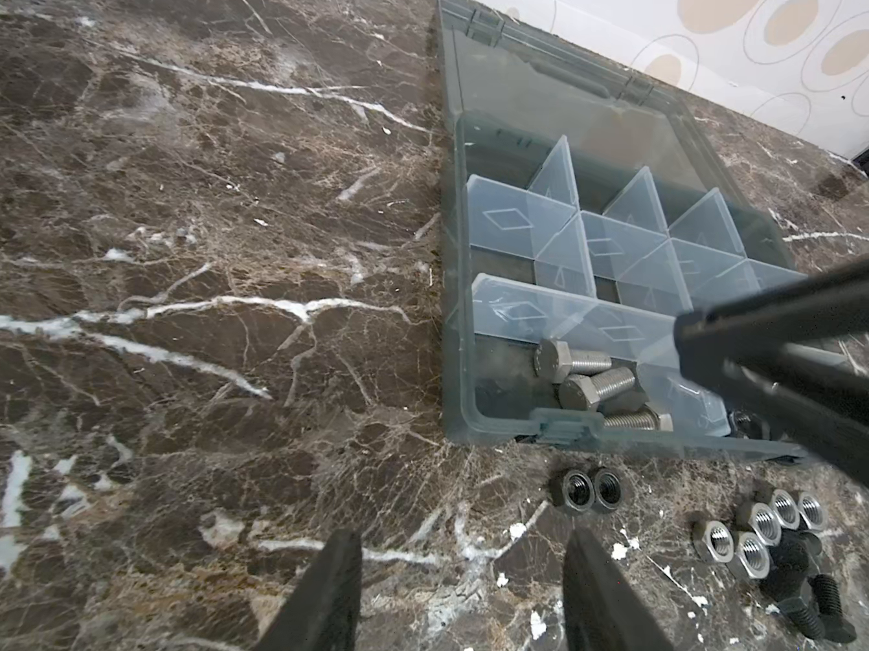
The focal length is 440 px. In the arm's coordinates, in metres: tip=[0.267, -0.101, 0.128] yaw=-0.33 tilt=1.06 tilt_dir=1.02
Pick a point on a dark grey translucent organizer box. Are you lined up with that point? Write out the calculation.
Dark grey translucent organizer box: at (602, 226)
Where the gripper would land, going straight down: (354, 579)
Gap right in the image ≈ 0.126 m
Gap up in the image ≈ 0.183 m
Image right, in the arm's axes = (cos(yaw), sin(yaw)) = (cos(-0.33), sin(-0.33)) = (0.946, -0.324)
Image up, in the arm's axes = (-sin(yaw), cos(yaw)) = (0.324, 0.946)
Move = gap right × image right + gap up × image up = 0.126 × (0.946, -0.324) + 0.183 × (0.324, 0.946) = (0.178, 0.132) m
Target = tip + move = (0.267, -0.101) + (0.178, 0.132) = (0.445, 0.031) m
Distance to move = √(0.178² + 0.132²) = 0.222 m
Lined up (within 0.02 m)? 0.222 ≥ 0.02, so no
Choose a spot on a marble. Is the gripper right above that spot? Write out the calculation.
Marble: at (149, 140)
Where the gripper would land, going straight down: (354, 579)
Gap right in the image ≈ -0.142 m
Gap up in the image ≈ 0.202 m
Image right, in the arm's axes = (cos(yaw), sin(yaw)) = (cos(-0.33), sin(-0.33)) = (0.946, -0.324)
Image up, in the arm's axes = (-sin(yaw), cos(yaw)) = (0.324, 0.946)
Move = gap right × image right + gap up × image up = -0.142 × (0.946, -0.324) + 0.202 × (0.324, 0.946) = (-0.069, 0.237) m
Target = tip + move = (0.267, -0.101) + (-0.069, 0.237) = (0.198, 0.136) m
Distance to move = √((-0.069)² + 0.237²) = 0.247 m
Lined up (within 0.02 m)? 0.247 ≥ 0.02, so no
